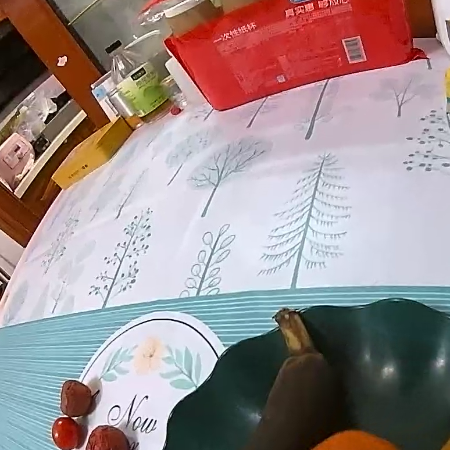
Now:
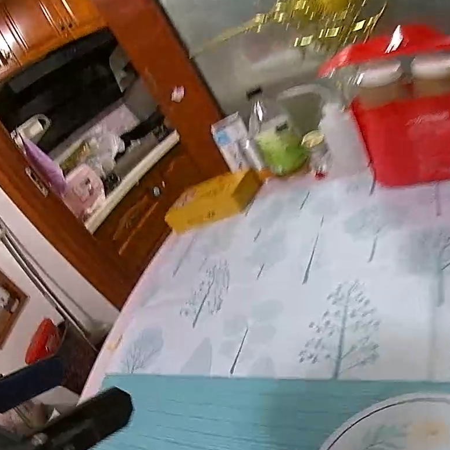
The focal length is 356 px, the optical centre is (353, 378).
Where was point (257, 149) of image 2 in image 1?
[123, 97]
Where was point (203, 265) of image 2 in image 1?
[66, 217]
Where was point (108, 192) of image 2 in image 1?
[37, 155]
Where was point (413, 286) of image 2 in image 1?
[188, 203]
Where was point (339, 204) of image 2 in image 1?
[174, 136]
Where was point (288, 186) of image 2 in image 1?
[150, 127]
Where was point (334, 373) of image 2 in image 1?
[104, 303]
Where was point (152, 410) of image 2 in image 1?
[3, 356]
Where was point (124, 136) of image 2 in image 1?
[55, 99]
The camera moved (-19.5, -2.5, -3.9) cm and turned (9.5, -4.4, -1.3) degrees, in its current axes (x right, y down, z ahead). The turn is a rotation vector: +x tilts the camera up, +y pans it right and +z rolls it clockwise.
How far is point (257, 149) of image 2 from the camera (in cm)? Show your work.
Same point in image 1: (123, 97)
Lens distortion: too large to triangulate
Depth ≈ 53.1 cm
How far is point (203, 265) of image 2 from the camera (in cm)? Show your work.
Same point in image 1: (66, 217)
Lens distortion: too large to triangulate
Depth ≈ 51.3 cm
